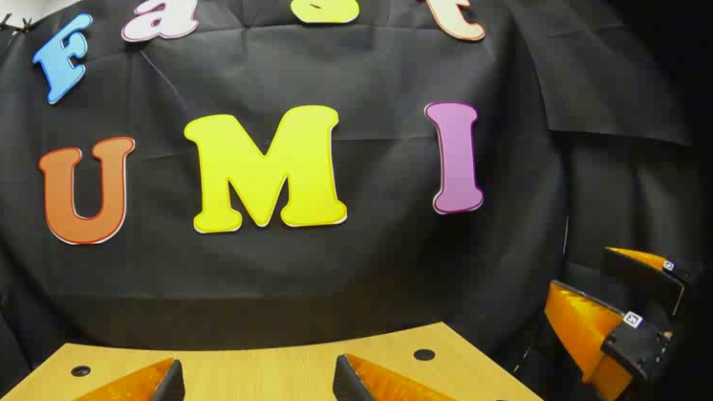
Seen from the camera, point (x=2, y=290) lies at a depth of 345 millimetres.
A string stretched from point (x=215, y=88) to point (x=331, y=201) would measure 401 millimetres.
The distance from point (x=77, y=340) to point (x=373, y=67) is 1104 millimetres.
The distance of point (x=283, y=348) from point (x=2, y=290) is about 807 millimetres.
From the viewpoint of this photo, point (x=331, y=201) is 654 millimetres away.
